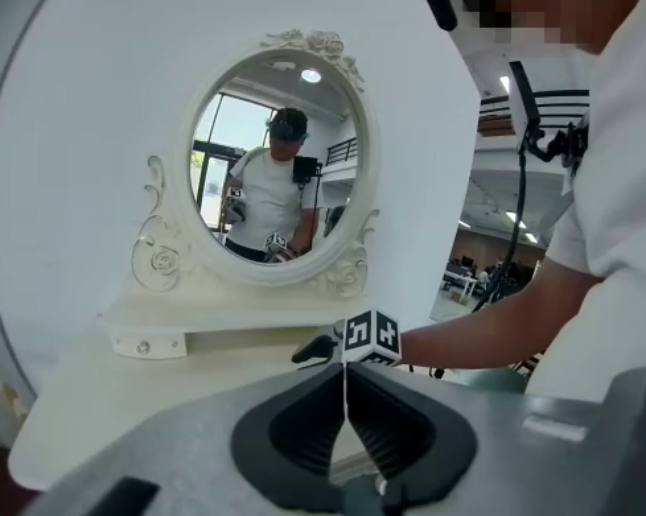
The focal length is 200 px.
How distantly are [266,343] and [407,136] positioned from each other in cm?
82.5

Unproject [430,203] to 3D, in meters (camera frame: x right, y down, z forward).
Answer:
(0.456, -0.239, 0.777)

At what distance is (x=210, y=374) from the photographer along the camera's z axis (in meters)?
0.357

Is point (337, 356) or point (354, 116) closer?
point (337, 356)

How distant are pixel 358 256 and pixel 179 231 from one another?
509 mm

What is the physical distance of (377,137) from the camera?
55.0 cm

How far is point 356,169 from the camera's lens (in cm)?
60.1

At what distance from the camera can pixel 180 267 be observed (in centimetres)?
42.7

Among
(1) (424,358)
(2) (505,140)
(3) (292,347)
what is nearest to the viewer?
(1) (424,358)

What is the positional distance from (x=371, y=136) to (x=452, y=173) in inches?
21.38

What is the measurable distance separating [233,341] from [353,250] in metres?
0.440

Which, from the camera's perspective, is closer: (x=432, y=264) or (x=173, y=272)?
(x=173, y=272)

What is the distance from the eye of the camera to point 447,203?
0.848 metres

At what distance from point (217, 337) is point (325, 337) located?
324mm

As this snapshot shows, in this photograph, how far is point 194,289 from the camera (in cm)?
45.7

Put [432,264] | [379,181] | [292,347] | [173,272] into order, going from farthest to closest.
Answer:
[432,264]
[379,181]
[292,347]
[173,272]

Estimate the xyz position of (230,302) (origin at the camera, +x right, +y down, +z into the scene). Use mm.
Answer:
(-242, 115, 488)

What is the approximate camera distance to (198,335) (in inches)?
17.82

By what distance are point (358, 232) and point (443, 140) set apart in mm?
616

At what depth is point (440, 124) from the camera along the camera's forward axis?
694 millimetres

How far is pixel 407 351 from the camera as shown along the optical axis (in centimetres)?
29.8

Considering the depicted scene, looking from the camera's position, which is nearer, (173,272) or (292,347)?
(173,272)

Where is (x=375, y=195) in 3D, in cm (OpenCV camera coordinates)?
(17.0, -20.4, 62.1)
